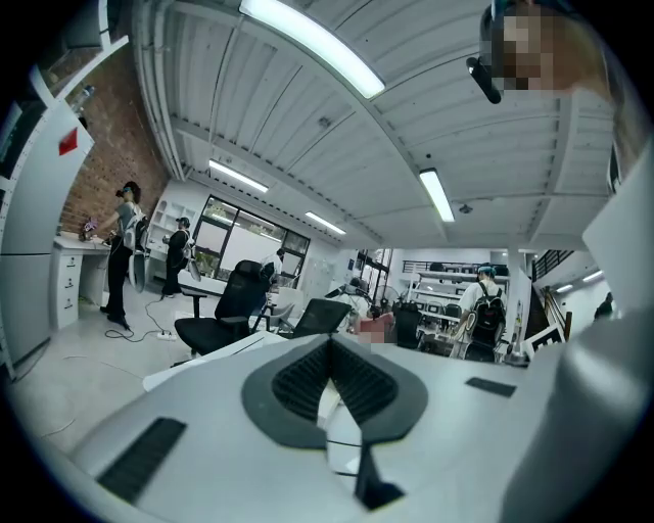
Measured from the camera, pixel 455,299 is 261 centimetres away.
Measured from the camera, pixel 370,161 is 193 centimetres away.
Measured from the camera, pixel 305,155 is 212 centimetres away.
Measured from the camera, pixel 311,308 is 126 centimetres away.
Measured from the camera, pixel 233,178 is 305 centimetres away.
Measured from the camera, pixel 333,322 is 145 centimetres away.
In camera coordinates, pixel 393,232 has a depth of 389 centimetres.
